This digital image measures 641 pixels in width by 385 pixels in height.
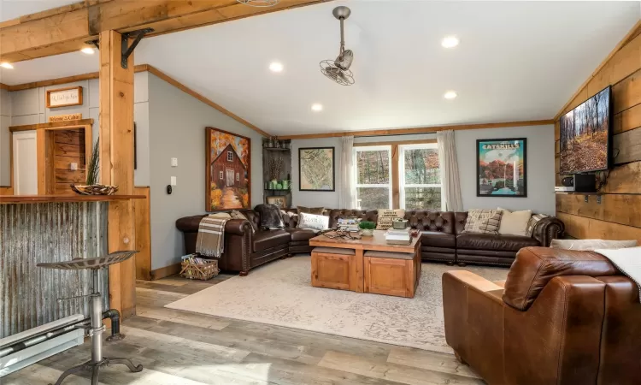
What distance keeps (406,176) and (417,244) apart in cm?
265

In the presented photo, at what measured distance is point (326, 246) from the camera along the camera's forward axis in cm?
373

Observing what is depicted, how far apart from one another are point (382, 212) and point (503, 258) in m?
1.96

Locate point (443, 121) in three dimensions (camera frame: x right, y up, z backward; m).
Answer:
(2.10, 1.22, -5.48)

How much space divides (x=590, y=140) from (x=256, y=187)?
5.01 meters

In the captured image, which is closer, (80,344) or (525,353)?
(525,353)

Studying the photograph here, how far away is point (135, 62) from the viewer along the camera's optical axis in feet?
12.7

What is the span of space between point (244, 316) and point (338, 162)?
413 cm

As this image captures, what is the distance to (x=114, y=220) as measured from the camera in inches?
106

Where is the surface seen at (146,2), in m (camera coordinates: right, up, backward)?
(-1.41, 1.53, -2.59)

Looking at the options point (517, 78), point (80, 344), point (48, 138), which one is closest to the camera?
point (80, 344)

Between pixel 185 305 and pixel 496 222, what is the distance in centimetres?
441

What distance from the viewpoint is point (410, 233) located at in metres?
4.01

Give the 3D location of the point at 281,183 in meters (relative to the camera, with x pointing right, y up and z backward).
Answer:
(-0.80, 0.18, -6.59)

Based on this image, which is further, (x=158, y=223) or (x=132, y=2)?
(x=158, y=223)

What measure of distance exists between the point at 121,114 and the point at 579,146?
4683mm

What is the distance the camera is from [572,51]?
318 centimetres

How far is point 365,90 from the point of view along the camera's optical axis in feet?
14.5

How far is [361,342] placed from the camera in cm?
235

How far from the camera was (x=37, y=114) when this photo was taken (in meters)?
4.70

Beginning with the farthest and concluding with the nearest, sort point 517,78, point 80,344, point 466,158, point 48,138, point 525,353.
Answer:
point 466,158, point 48,138, point 517,78, point 80,344, point 525,353

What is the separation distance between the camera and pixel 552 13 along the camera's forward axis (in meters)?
2.64

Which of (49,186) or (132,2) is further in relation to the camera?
(49,186)
